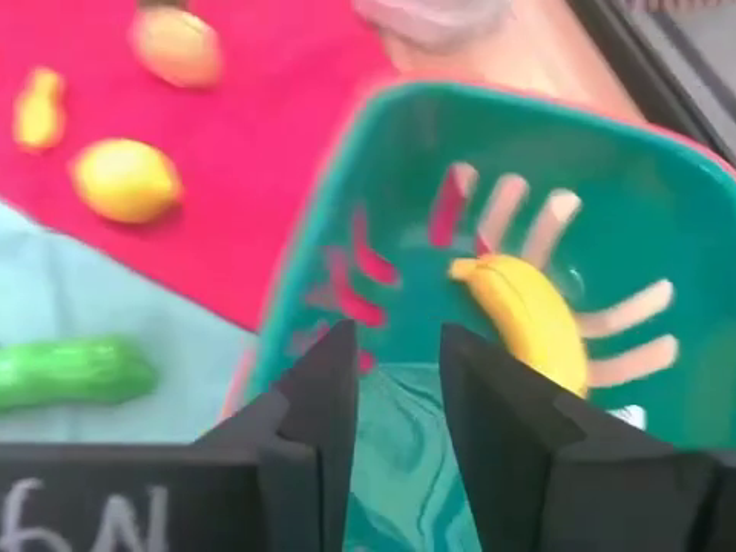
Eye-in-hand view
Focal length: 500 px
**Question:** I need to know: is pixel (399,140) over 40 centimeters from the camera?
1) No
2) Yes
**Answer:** 1) No

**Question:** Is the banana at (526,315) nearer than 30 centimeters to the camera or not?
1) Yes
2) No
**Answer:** 1) Yes

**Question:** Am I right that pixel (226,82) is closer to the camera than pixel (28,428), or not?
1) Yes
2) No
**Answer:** 2) No

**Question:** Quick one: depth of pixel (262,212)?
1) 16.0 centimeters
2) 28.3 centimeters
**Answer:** 2) 28.3 centimeters

